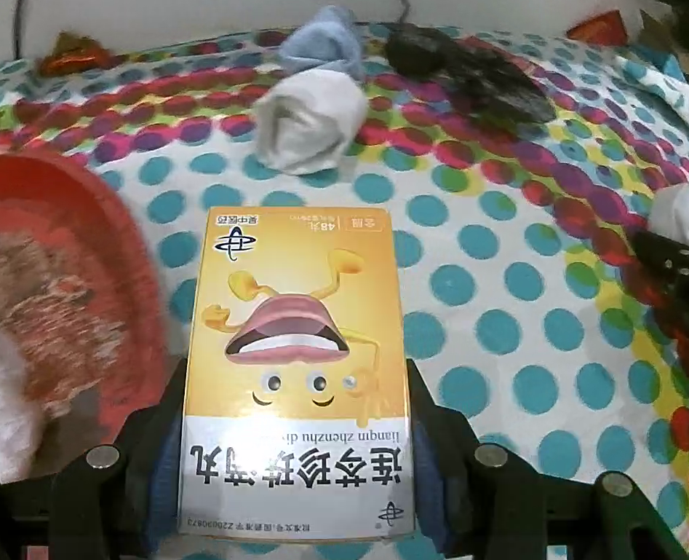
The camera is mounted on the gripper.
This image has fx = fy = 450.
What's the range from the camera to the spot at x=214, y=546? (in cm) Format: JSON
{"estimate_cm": 14.7}
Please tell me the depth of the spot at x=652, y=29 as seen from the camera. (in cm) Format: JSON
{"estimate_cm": 38.2}
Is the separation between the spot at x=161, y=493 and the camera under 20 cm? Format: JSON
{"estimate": true}
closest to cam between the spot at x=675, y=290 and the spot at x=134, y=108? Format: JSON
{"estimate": "spot at x=675, y=290"}
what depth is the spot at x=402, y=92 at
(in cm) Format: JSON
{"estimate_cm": 31.4}
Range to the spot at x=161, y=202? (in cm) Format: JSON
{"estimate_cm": 24.1}
